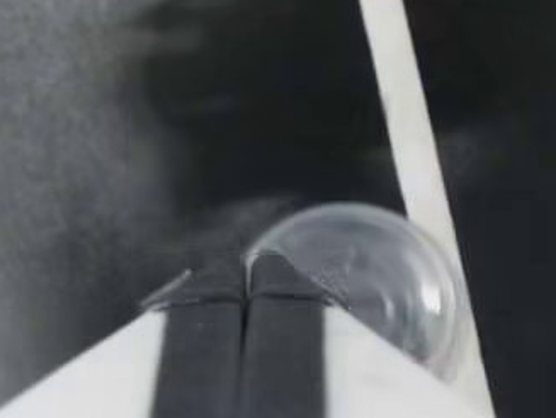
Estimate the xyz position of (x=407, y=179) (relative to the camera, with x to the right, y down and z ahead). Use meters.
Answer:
(0.028, -0.006, 0.240)

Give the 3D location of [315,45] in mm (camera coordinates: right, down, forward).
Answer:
(9, -38, 258)

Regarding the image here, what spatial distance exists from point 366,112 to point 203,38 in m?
0.046

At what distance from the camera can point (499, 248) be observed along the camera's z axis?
0.230 m

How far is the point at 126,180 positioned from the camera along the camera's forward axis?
256 millimetres

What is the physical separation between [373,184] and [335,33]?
0.040 metres

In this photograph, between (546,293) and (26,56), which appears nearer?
(546,293)

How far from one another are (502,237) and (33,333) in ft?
0.353

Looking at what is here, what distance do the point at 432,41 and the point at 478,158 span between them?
3.1 centimetres

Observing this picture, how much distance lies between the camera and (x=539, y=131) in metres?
0.237

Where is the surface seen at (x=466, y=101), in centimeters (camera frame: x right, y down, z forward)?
(4.2, -2.4, 24.4)

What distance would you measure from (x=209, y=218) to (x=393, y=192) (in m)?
0.042

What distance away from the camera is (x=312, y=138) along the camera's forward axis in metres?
0.249

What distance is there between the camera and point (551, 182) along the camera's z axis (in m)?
0.232

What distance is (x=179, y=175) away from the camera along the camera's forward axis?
254mm

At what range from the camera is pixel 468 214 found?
0.767ft

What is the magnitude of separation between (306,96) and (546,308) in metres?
0.074

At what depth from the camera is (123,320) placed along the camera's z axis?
243 millimetres

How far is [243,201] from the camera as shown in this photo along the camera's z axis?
0.811 ft
